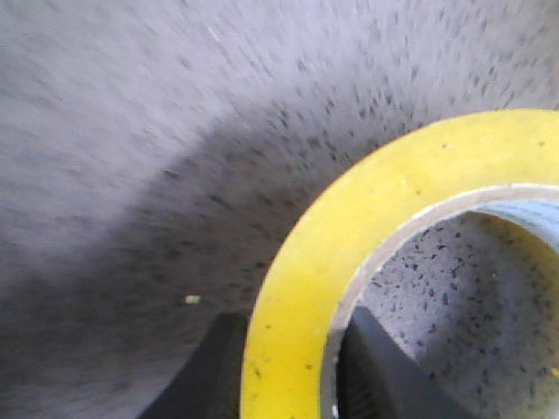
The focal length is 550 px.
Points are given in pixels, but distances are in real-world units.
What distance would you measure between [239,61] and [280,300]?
108 mm

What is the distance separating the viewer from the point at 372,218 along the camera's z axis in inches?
3.87

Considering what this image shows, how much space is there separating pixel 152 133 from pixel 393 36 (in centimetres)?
8.6

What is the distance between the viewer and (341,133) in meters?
0.180

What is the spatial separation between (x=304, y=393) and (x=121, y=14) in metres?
0.144

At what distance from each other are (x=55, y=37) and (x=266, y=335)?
140 millimetres

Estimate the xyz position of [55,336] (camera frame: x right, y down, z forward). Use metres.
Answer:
(-0.073, 0.041, 0.185)

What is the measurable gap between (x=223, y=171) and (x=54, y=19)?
76 millimetres

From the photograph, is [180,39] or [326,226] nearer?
[326,226]

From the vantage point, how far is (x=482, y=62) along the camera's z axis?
177 mm

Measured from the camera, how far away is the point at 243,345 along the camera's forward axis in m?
0.102

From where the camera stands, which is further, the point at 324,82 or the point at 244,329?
the point at 324,82

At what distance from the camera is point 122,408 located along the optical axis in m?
0.183

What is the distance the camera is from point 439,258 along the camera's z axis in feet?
0.580

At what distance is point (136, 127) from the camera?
0.607ft

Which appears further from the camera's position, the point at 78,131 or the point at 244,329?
the point at 78,131

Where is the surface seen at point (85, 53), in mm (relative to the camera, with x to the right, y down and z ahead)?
(-64, -52, 187)

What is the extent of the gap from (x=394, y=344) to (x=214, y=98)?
116 millimetres

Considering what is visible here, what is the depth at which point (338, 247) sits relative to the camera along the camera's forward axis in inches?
3.86

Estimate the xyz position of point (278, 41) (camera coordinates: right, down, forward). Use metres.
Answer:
(0.000, -0.055, 0.181)

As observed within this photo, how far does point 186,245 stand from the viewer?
18.4cm
